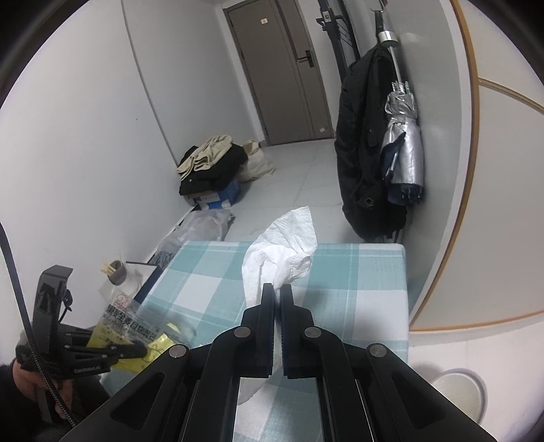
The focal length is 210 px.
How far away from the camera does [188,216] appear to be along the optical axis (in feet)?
4.135

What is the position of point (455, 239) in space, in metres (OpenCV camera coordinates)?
(0.265, 0.007, 0.227)

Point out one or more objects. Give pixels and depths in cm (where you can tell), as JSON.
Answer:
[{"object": "white bin", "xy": [458, 390]}, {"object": "black coat", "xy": [367, 153], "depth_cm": 36.2}, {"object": "crumpled white tissue", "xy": [282, 248], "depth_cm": 13.6}]

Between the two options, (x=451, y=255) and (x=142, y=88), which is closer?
(x=451, y=255)

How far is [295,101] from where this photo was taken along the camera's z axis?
6.693 feet

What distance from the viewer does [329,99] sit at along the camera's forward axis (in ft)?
6.244

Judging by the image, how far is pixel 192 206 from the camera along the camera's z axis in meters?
1.451

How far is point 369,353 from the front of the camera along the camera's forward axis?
60mm

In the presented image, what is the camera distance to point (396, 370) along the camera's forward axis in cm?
5.1

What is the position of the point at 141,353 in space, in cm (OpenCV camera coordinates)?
(-16.5, 14.4, 18.5)

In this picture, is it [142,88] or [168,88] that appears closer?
[142,88]

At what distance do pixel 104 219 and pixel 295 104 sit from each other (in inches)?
86.50

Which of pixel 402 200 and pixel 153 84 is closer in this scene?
pixel 402 200

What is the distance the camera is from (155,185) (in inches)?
44.63

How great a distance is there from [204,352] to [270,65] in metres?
2.613

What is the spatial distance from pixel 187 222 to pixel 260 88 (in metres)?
1.886

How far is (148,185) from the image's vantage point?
108.8 cm

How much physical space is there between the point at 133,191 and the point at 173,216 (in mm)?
352
